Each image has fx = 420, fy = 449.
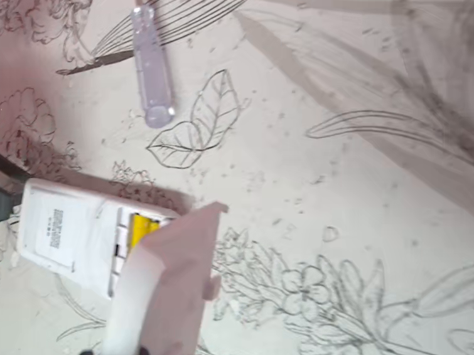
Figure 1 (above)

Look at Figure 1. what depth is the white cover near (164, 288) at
~9 cm
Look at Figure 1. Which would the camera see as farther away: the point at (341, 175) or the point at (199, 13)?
the point at (199, 13)
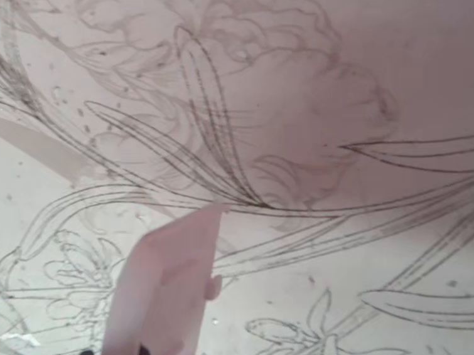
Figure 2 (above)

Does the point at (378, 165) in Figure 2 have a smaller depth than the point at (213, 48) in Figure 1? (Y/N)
Y
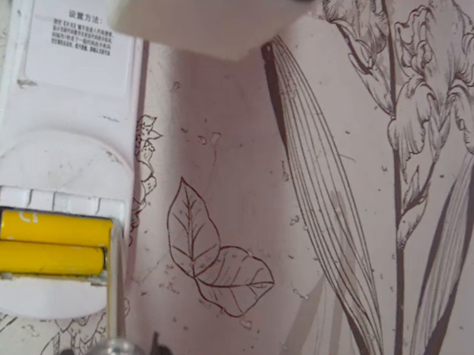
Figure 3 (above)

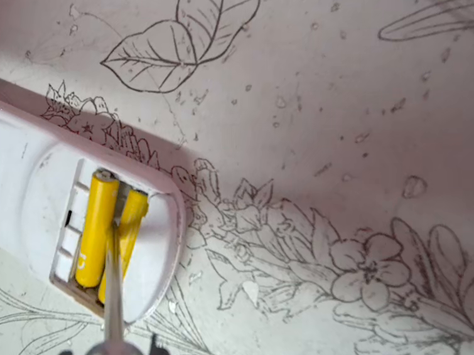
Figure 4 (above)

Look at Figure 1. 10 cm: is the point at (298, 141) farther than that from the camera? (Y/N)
Y
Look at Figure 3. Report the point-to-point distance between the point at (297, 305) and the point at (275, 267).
~2 cm
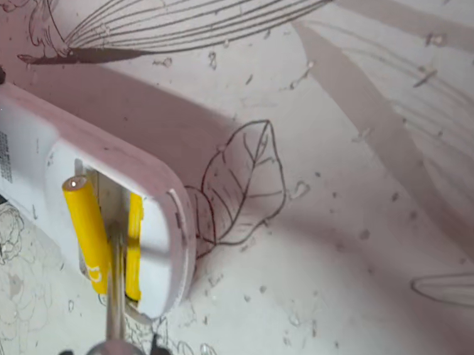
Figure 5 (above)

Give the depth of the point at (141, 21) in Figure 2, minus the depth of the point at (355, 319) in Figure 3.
-11 cm
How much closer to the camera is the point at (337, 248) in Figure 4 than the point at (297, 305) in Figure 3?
8 cm
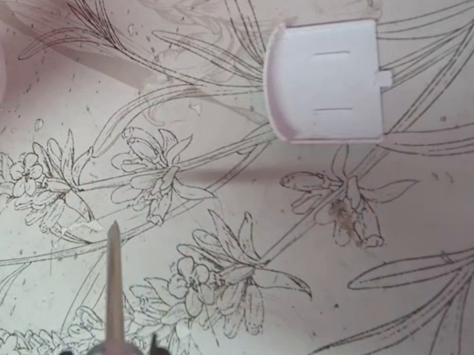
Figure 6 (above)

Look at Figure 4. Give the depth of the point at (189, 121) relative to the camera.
~16 cm
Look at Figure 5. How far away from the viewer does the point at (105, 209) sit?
~15 cm
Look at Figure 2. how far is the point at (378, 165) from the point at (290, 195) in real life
~3 cm
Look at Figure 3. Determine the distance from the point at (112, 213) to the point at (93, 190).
~1 cm
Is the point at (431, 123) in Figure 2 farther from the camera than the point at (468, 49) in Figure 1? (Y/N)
N
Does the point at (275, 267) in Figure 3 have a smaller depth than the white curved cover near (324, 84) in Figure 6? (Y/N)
N
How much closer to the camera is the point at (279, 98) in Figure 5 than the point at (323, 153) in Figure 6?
5 cm
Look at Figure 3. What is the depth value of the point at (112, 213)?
~16 cm
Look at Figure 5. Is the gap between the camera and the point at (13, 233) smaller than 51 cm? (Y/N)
Y
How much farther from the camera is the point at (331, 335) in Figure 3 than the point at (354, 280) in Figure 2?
9 cm
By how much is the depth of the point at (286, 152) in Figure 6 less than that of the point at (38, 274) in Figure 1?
11 cm
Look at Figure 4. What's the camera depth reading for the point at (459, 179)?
~14 cm
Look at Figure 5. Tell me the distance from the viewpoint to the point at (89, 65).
~19 cm
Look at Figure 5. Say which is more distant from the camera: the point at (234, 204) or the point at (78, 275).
the point at (78, 275)
